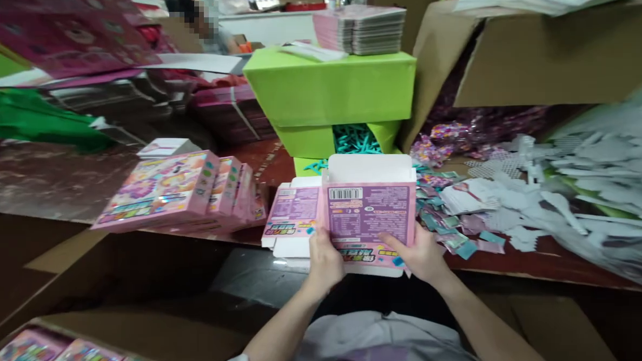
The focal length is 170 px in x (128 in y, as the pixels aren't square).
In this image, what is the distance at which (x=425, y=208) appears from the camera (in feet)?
1.504

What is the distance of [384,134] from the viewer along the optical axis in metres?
0.523

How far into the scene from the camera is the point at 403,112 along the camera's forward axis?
1.548 ft

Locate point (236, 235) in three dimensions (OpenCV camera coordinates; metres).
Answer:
(-0.387, 0.339, 0.854)

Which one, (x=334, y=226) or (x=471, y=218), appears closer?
(x=334, y=226)

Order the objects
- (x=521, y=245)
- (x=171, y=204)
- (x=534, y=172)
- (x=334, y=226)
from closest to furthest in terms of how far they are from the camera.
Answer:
(x=334, y=226) → (x=171, y=204) → (x=521, y=245) → (x=534, y=172)

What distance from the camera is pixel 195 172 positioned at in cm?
34.2

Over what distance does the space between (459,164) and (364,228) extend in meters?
0.524

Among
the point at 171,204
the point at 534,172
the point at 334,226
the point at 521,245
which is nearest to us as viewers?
the point at 334,226

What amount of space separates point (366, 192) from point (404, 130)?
0.491m

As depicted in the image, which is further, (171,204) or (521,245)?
(521,245)

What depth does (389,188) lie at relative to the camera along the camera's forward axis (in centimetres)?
22.8

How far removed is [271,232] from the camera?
42.3cm

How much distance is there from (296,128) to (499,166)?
2.196ft

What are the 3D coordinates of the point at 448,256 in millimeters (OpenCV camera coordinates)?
(315, 250, 385)

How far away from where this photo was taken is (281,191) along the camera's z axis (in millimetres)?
504

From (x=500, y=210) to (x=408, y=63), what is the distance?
568 mm

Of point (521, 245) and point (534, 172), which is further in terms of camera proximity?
point (534, 172)

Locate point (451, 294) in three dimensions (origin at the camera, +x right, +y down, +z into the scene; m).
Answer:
(0.168, 0.193, 0.199)

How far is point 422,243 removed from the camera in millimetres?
222

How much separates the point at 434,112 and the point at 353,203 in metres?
0.526

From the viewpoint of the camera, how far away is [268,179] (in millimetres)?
660

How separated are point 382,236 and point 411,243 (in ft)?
0.147
